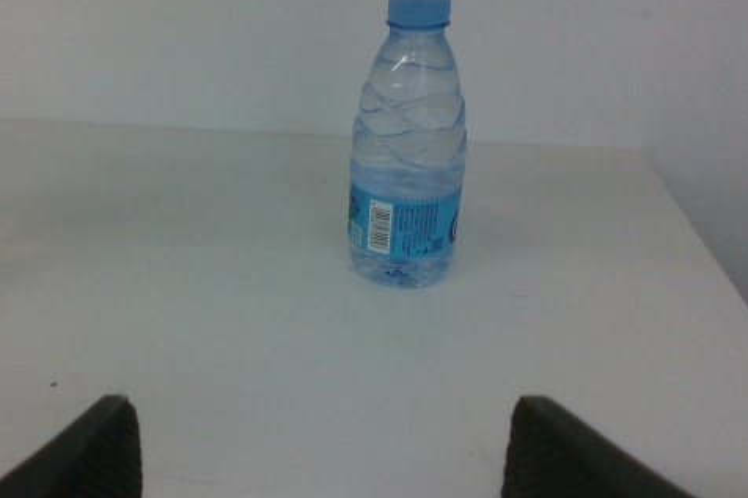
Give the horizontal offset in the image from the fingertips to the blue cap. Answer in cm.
The horizontal offset in the image from the tool tip to the blue cap is 5 centimeters to the right.

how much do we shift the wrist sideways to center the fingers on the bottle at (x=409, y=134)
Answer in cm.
Measured sideways from the fingers, the position of the bottle at (x=409, y=134) is 6 centimeters to the right.

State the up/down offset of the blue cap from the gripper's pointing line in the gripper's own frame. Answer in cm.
In the tool frame, the up-or-down offset from the tool line to the blue cap is 6 centimeters up.

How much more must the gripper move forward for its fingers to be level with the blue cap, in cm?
Looking down the gripper's axis, the fingertips are behind the blue cap by 27 centimeters.

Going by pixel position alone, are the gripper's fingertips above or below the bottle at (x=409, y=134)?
In the image, the gripper's fingertips are below the bottle at (x=409, y=134).

